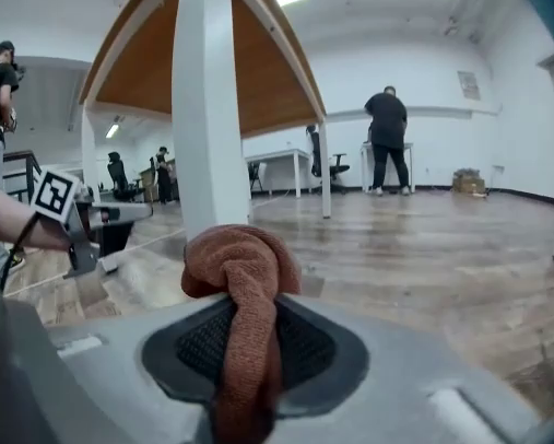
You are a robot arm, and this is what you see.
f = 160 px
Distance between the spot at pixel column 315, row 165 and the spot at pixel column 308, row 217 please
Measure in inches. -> 64.7 in
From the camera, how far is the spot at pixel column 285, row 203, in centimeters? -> 202.3 cm
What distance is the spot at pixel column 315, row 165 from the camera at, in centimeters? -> 259.9 cm
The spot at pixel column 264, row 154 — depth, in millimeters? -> 2477 mm
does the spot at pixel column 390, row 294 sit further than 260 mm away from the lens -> Yes
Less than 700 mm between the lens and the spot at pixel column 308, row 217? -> No
